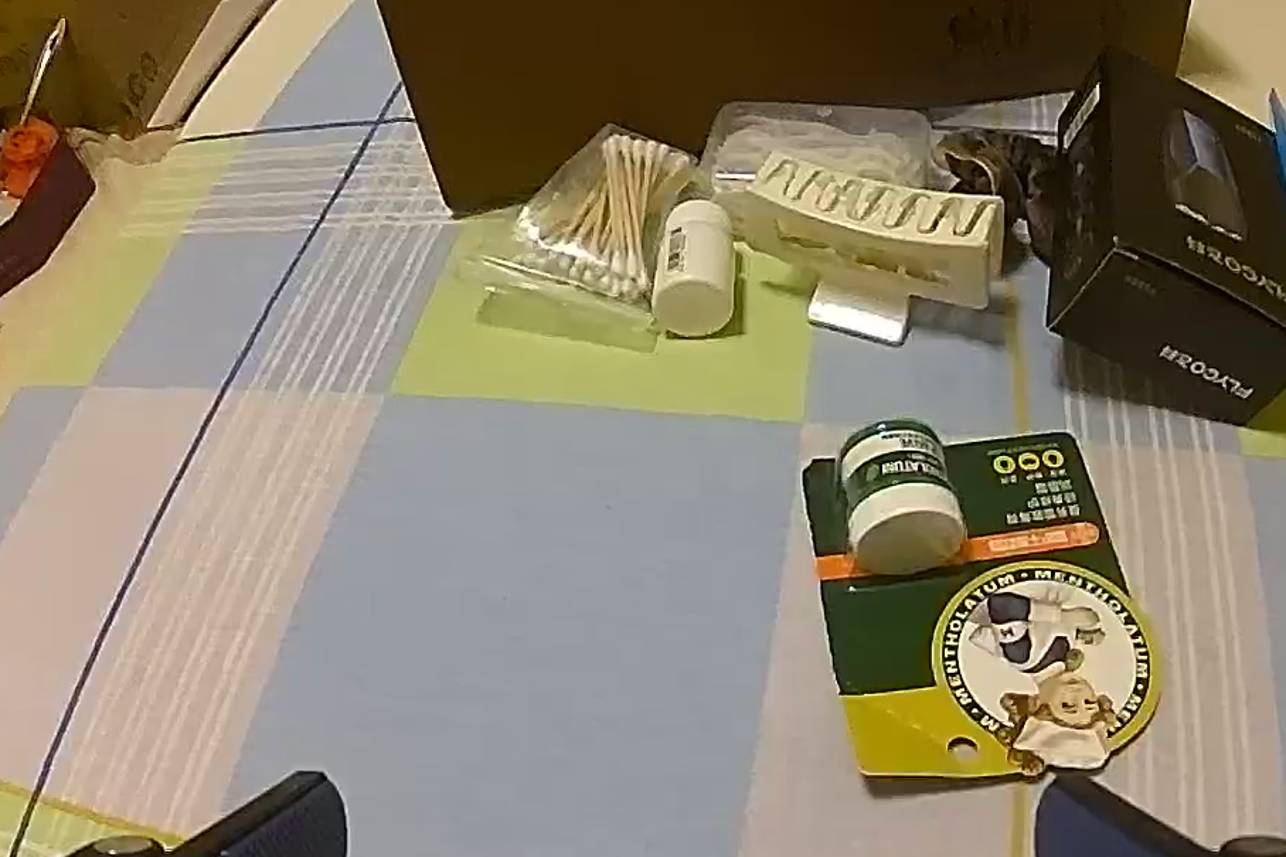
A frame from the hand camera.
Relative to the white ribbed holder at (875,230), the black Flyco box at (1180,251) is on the right in the image.
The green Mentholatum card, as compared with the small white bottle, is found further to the right in the image.
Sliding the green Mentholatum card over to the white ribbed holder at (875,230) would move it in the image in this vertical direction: up.
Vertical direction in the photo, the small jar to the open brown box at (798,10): up.
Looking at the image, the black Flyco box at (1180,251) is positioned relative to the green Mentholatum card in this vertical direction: up.
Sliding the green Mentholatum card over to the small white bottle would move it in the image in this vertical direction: up.
